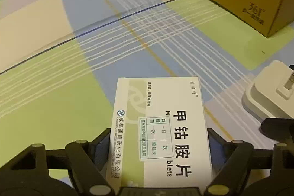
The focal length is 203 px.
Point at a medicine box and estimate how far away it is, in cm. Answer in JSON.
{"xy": [161, 127], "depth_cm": 13.9}
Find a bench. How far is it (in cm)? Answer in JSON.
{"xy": [53, 62], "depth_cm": 22.4}
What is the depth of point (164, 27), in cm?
26.0
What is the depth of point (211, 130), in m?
0.14
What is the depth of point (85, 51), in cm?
23.4
